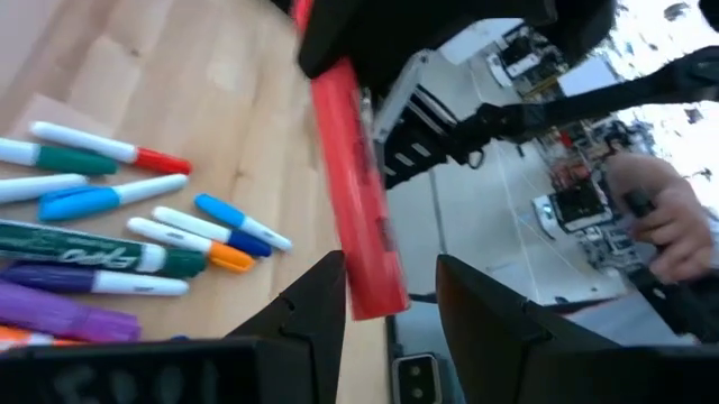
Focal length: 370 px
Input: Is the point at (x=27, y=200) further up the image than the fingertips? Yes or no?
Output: Yes
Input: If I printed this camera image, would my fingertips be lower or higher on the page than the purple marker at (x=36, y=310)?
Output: Higher
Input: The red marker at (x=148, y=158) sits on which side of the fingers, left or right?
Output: Left
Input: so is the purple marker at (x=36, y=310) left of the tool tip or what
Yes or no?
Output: Yes
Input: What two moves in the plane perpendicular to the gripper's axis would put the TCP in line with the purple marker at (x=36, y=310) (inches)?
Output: Left 6.4 inches and down 1.9 inches
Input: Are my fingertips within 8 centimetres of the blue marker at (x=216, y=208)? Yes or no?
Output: No
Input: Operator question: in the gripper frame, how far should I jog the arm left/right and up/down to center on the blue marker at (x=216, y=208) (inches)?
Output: Left 4.6 inches and down 1.5 inches
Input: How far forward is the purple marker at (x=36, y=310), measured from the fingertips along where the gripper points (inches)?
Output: Approximately 1.7 inches
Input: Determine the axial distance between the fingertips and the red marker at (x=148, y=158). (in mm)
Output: Approximately 141 millimetres
